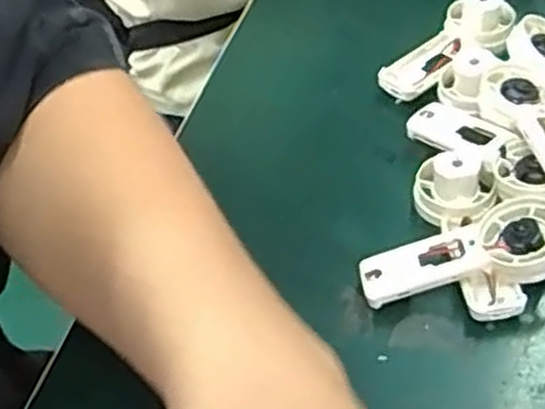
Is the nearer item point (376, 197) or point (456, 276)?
point (456, 276)

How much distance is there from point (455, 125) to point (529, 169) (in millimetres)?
49

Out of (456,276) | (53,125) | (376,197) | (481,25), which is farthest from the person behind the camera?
(481,25)

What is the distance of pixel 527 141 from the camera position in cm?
37.8

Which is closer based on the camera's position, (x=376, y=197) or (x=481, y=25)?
(x=376, y=197)

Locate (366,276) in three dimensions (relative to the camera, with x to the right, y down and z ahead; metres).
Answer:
(0.042, 0.032, 0.360)

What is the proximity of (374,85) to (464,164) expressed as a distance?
10.0 cm

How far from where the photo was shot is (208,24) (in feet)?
2.41

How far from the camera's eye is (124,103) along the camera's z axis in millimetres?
335

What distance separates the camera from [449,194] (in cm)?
38.2

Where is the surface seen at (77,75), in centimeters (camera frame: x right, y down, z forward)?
(-7.6, -5.0, 33.1)

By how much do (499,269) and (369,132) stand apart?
0.13 m

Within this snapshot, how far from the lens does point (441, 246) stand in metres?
0.35

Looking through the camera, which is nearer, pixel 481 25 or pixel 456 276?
pixel 456 276

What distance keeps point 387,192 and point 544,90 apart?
0.307ft

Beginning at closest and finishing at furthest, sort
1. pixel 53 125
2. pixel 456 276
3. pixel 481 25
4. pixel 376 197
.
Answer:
1. pixel 53 125
2. pixel 456 276
3. pixel 376 197
4. pixel 481 25

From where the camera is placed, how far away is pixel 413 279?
0.35 meters

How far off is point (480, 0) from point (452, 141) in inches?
4.36

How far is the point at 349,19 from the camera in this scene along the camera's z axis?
0.55 meters

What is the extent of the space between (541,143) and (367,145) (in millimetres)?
99

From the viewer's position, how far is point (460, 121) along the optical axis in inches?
15.92

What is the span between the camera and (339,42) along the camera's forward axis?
1.700 ft

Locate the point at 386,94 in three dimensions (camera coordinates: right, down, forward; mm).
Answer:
(63, -60, 448)
